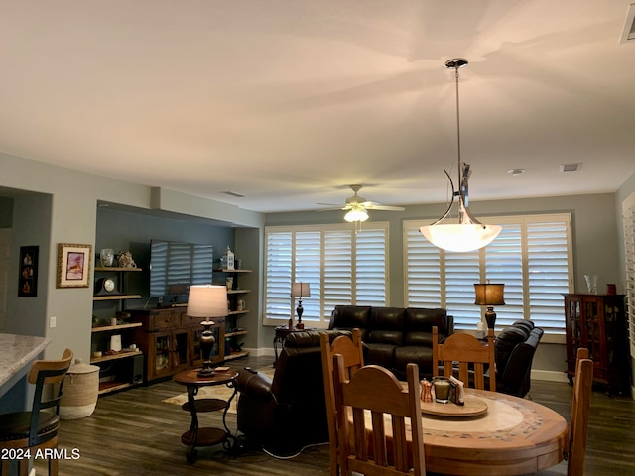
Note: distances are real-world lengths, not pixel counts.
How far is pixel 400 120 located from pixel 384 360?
147 inches

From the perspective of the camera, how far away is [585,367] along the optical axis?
2.04 metres

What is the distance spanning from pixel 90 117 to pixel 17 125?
693 mm

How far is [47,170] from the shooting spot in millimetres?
4734

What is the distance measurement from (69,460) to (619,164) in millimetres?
5915

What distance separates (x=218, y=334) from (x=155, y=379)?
1.54 m

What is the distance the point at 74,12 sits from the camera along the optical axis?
2.02 m

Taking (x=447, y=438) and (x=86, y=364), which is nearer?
(x=447, y=438)

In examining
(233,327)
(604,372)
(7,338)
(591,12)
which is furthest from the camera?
(233,327)

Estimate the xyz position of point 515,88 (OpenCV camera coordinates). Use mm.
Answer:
(1256, -948, 2857)

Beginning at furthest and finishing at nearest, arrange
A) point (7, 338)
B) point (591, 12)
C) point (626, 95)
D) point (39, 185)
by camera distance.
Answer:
point (39, 185)
point (7, 338)
point (626, 95)
point (591, 12)

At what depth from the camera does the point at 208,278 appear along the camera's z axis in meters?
7.64

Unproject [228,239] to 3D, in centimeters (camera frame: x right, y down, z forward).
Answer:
(-173, 3, 877)

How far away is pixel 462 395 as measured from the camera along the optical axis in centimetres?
250

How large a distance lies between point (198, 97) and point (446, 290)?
5.44 m

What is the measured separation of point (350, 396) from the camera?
77.3 inches

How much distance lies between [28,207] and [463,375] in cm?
471

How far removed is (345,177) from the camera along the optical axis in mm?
5457

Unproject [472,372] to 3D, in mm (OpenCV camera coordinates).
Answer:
(1564, 1354, 4535)

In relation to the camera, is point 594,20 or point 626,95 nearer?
point 594,20

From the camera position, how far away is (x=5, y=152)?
14.1 feet

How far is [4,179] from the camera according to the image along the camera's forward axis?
434cm

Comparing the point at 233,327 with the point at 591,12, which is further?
the point at 233,327
